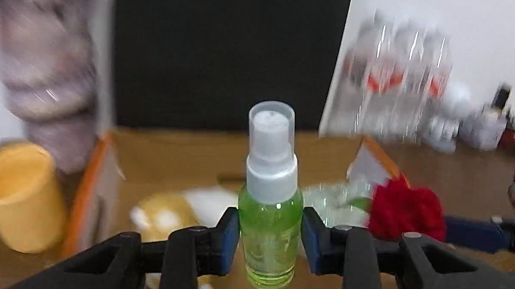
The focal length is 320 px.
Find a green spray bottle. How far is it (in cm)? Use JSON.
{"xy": [271, 198], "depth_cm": 12.4}
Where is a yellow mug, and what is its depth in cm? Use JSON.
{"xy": [30, 202], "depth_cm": 22.6}
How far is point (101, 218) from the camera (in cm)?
27.2
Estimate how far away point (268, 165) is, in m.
0.12
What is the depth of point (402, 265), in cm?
8.5
